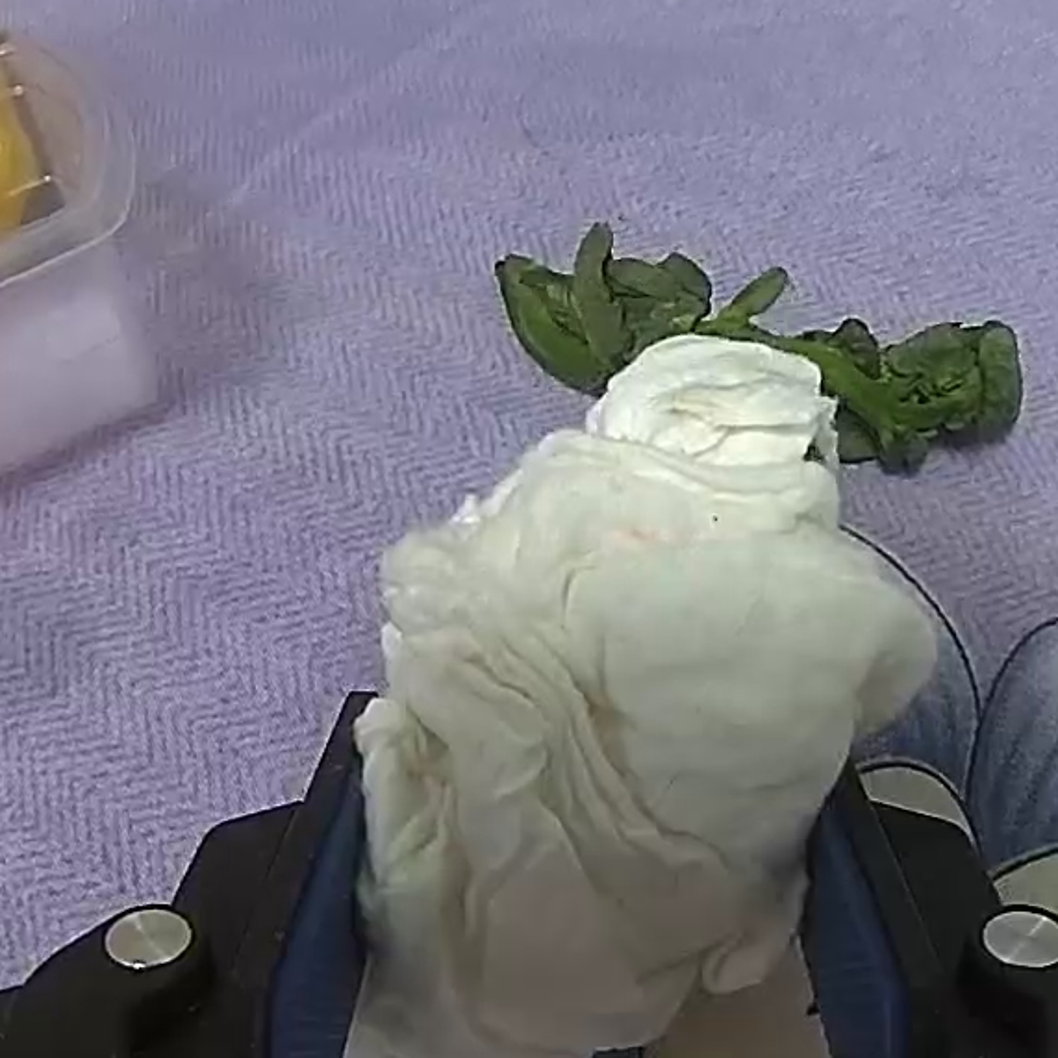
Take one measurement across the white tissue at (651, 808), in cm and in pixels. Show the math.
Actual size ≈ 5.5 cm
Endpoints: (433, 527), (774, 967)
Size in pixels = √((774 − 433)² + (967 − 527)²) = 557 px
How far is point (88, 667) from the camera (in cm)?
13.2
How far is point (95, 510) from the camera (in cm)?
14.7
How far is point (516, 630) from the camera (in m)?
0.10
